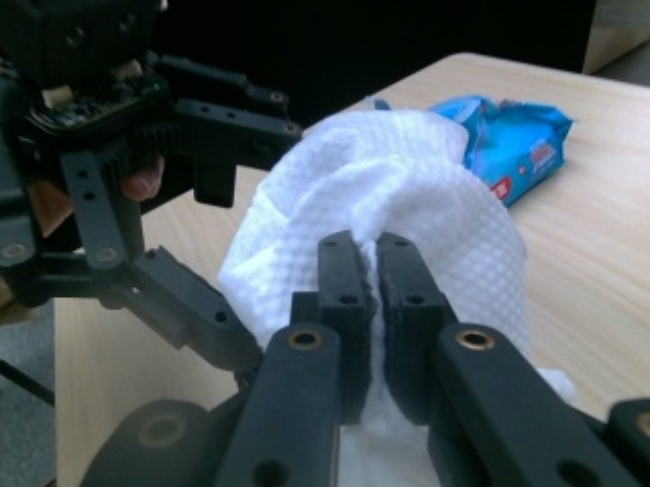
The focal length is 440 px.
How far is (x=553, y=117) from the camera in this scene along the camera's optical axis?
353 mm

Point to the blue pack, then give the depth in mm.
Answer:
[504, 137], 352 mm

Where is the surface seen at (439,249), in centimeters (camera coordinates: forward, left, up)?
(12.0, -3.1, -0.2)

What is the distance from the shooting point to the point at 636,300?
0.27 m

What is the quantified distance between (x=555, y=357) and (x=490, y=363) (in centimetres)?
22.3

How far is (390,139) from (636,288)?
0.760ft

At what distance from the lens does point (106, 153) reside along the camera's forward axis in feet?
0.48

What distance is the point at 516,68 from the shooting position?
537mm

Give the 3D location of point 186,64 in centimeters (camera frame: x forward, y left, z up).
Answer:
(17.7, 5.6, 7.2)

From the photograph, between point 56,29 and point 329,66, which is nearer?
point 56,29

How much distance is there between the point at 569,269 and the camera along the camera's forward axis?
29.6 centimetres

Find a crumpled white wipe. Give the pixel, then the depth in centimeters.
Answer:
[371, 172], 11.3 centimeters

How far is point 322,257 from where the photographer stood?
9.3 centimetres

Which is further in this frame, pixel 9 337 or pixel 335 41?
pixel 9 337

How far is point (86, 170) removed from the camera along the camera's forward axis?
0.437 ft

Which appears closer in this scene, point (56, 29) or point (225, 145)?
point (56, 29)

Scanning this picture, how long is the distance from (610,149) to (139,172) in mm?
380

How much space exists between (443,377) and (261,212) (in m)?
0.07

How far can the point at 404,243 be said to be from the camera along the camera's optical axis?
0.327 ft
